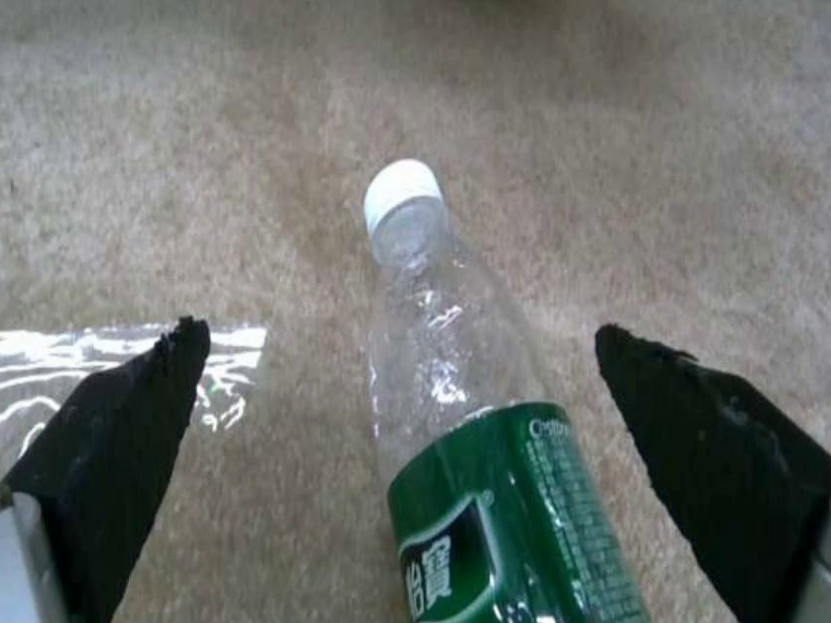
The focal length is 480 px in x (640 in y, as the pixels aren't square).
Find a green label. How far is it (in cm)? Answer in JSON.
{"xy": [509, 548], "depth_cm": 11.4}
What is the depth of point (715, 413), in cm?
8.5
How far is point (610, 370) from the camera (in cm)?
11.6
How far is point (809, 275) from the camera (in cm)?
27.6
